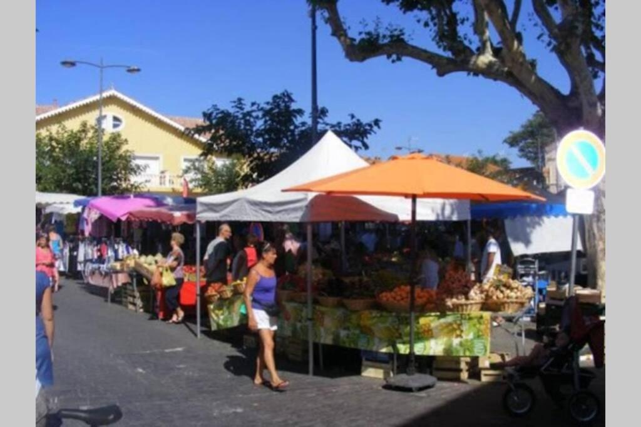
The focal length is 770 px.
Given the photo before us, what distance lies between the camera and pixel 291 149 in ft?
60.1

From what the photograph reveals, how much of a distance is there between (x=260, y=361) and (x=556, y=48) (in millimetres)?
7967

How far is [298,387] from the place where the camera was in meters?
8.80

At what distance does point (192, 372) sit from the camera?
9648 millimetres

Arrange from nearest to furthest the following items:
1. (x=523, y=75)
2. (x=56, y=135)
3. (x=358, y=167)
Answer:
(x=358, y=167)
(x=523, y=75)
(x=56, y=135)

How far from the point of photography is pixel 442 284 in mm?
9422

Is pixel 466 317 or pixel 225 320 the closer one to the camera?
pixel 466 317

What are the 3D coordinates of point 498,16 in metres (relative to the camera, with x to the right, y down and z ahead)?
(3.05, -3.38, 13.18)

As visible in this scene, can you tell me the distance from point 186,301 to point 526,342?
613cm

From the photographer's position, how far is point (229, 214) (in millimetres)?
10984

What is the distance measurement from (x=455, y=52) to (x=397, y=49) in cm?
108

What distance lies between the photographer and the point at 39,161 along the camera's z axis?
111ft

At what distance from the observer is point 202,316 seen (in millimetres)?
14961

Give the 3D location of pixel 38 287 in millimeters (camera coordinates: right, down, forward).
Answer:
(-1873, 495, 5105)

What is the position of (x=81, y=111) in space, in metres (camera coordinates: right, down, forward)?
(-14.16, -6.04, 45.47)

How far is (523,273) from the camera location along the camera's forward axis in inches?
595

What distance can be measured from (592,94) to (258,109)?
319 inches

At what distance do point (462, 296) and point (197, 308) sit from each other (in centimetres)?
515

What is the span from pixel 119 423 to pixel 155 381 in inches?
74.2

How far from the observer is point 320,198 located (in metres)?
9.51

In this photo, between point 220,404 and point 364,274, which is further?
point 364,274

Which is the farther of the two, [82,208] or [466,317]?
[82,208]

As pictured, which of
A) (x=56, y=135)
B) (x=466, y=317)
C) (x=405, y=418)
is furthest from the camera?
(x=56, y=135)
